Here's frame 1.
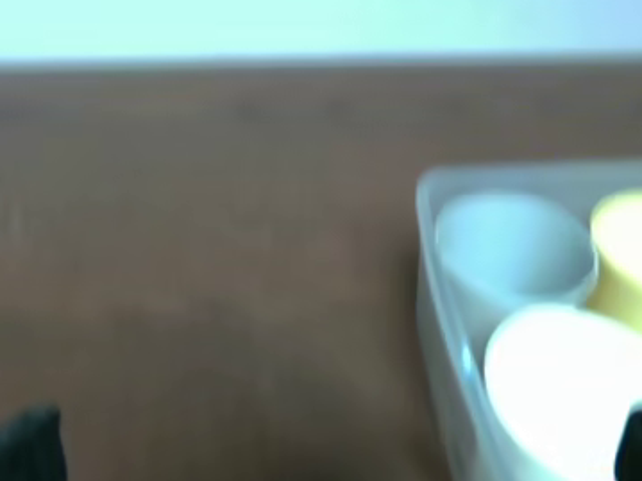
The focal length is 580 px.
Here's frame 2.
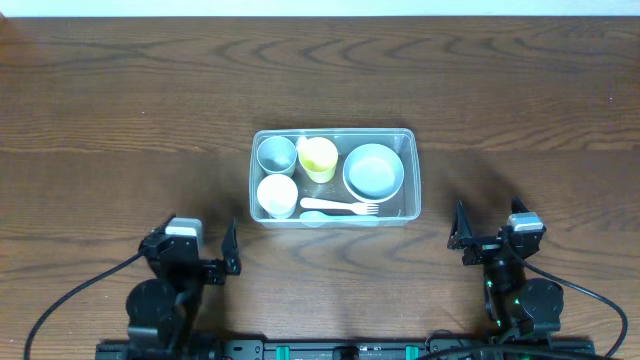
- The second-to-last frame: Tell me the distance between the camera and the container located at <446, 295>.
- 0.240 metres
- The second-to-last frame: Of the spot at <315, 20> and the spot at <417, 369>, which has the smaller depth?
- the spot at <417, 369>
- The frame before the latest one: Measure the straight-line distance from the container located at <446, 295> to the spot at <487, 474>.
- 0.072 metres
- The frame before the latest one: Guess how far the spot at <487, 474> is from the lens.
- 0.195 metres
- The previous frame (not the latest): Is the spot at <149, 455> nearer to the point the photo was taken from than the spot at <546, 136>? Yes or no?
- yes
